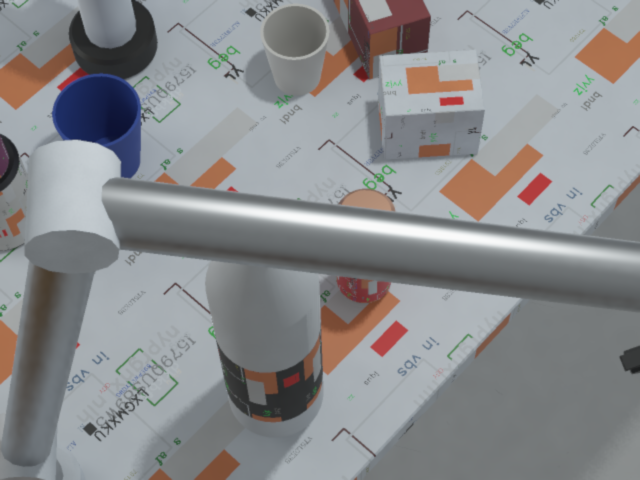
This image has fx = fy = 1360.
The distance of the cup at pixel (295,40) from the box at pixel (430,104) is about eighteen centimetres.
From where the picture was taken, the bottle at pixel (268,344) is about one hundred five centimetres away.
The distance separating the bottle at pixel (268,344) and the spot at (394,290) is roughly twenty-eight centimetres.
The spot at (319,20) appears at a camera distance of one hundred thirty-six centimetres.
